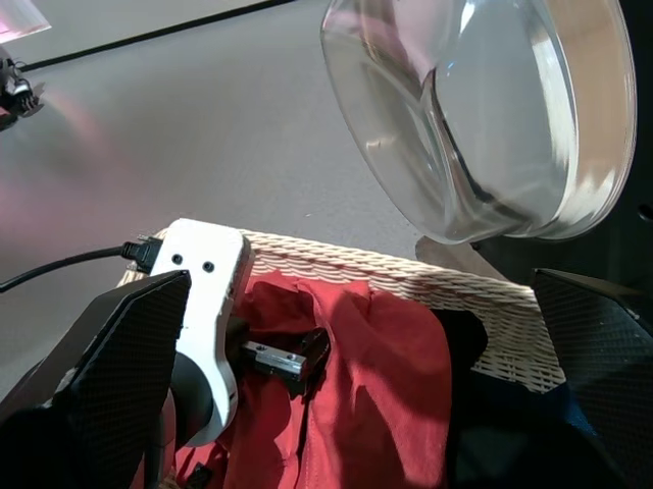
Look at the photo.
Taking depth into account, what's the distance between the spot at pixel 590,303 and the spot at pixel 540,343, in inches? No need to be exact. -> about 7 in
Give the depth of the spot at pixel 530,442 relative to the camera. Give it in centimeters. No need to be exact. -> about 23 cm
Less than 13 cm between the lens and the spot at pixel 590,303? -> yes
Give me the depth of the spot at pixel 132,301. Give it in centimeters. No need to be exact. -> about 8 cm
